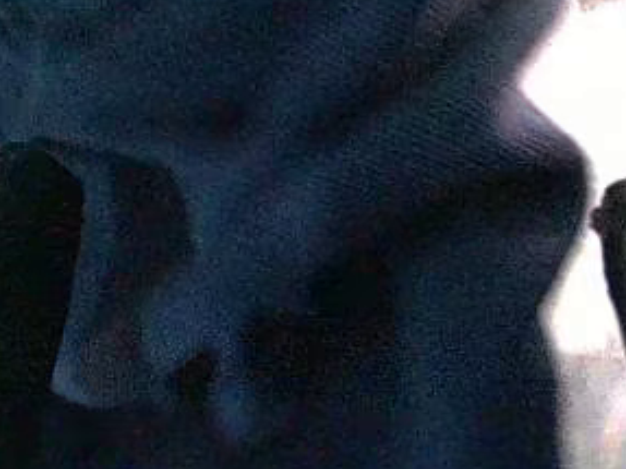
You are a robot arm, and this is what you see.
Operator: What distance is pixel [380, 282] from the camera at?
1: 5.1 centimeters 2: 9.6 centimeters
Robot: 2
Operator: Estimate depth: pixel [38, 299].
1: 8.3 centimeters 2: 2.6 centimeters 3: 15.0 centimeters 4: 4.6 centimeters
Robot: 1
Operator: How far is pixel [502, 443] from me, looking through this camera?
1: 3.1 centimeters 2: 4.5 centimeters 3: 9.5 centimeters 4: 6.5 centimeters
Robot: 3
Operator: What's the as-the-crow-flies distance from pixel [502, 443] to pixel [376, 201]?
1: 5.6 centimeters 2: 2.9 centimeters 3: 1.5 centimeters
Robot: 2
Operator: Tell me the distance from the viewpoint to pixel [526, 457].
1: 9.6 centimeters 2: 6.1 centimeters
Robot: 1
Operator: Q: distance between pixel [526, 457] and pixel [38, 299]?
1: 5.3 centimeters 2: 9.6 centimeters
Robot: 1
